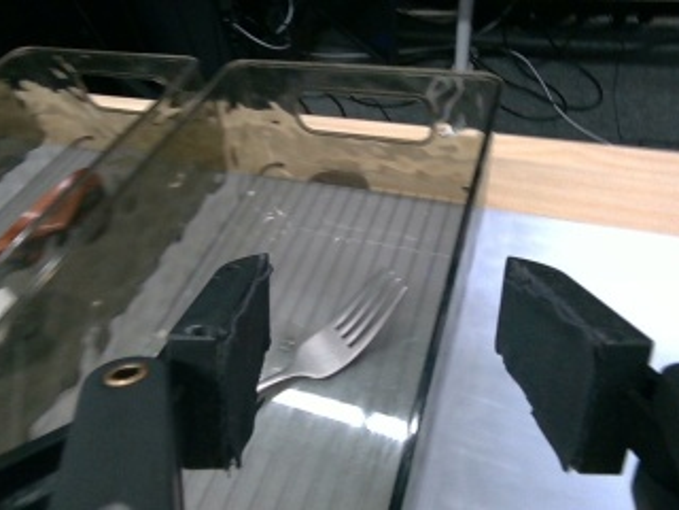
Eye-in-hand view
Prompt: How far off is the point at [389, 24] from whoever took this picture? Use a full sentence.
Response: The distance from the camera to the point at [389, 24] is 135.5 cm.

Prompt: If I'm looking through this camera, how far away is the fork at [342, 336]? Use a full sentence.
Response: The fork at [342, 336] lies at roughly 22.5 cm from the camera.

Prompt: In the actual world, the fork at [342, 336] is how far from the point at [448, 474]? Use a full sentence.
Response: The fork at [342, 336] and the point at [448, 474] are 7.7 cm apart.

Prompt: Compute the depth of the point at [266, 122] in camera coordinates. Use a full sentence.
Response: The depth of the point at [266, 122] is 28.8 cm.

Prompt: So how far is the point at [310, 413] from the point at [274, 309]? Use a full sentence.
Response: The Euclidean distance from the point at [310, 413] to the point at [274, 309] measures 6.0 cm.

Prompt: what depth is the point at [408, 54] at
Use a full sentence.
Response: In this image, the depth of the point at [408, 54] is roughly 162.9 cm.

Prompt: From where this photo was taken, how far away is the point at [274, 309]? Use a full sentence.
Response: From the viewpoint of this photo, the point at [274, 309] is 24.2 cm away.

